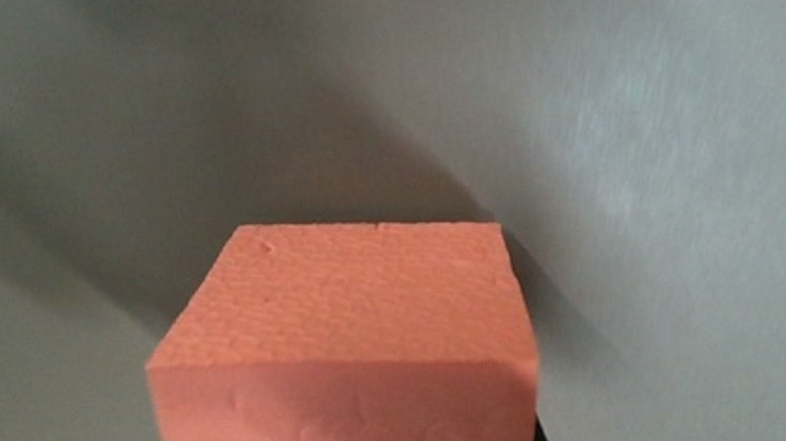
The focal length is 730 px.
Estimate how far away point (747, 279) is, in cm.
17.3
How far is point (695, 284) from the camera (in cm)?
17.4
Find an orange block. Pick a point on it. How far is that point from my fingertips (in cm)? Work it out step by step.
Where the fingertips would meet: at (368, 430), depth ≈ 16.4 cm
Orange block: at (343, 380), depth ≈ 11.5 cm
Ahead = object depth − fingertip depth = 11.5 − 16.4 = -4.9 cm
Right of the fingertips ≈ -0.1 cm
Down from the fingertips ≈ -2.6 cm
Total distance = √(ahead² + right² + down²) = √((-4.9)² + (-0.1)² + (-2.6)²) = 5.5 cm
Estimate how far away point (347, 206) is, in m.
0.17
